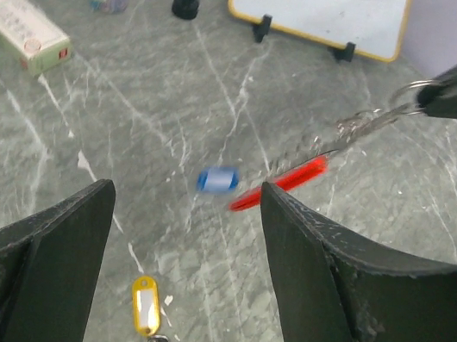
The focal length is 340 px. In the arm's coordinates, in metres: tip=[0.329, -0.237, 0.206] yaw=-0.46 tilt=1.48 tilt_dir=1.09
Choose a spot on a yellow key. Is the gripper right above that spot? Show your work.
Yellow key: at (144, 288)
Spot straight below the gripper: (148, 286)
Offset right in the image: about -0.004 m
Offset up in the image: about -0.001 m
Image right, in the arm's axes = (cos(yaw), sin(yaw)) = (cos(-0.46), sin(-0.46)) = (0.896, -0.444)
Image up, in the arm's axes = (-sin(yaw), cos(yaw)) = (0.444, 0.896)
Move = offset right * image right + offset up * image up = -0.004 * (0.896, -0.444) + (-0.001) * (0.444, 0.896) = (-0.004, 0.001) m
Target = tip + move = (0.329, -0.237) + (-0.004, 0.001) = (0.325, -0.236) m
Distance to move = sqrt((-0.004)^2 + 0.001^2) = 0.004 m
Lined up (within 0.02 m)? 0.004 < 0.02, so yes
